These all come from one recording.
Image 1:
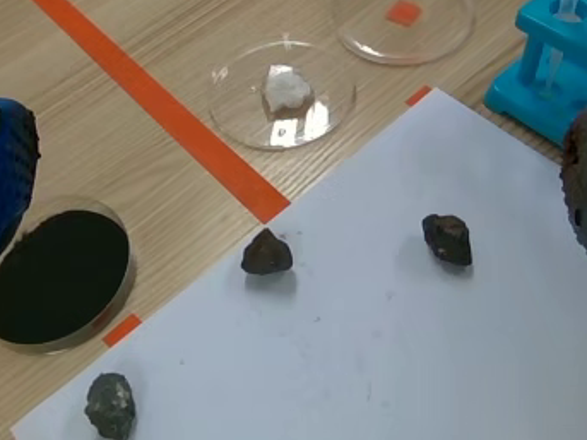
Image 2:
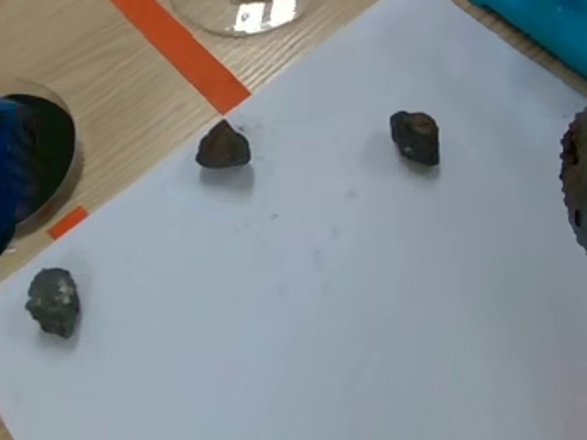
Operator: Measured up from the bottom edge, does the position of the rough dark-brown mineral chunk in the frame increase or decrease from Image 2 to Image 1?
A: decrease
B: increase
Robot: A
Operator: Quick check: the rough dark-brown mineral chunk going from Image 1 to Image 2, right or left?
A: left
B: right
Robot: B
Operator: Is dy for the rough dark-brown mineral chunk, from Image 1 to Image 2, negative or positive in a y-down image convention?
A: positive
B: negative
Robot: B
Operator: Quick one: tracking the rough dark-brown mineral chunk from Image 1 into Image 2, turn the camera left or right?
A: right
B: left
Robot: A
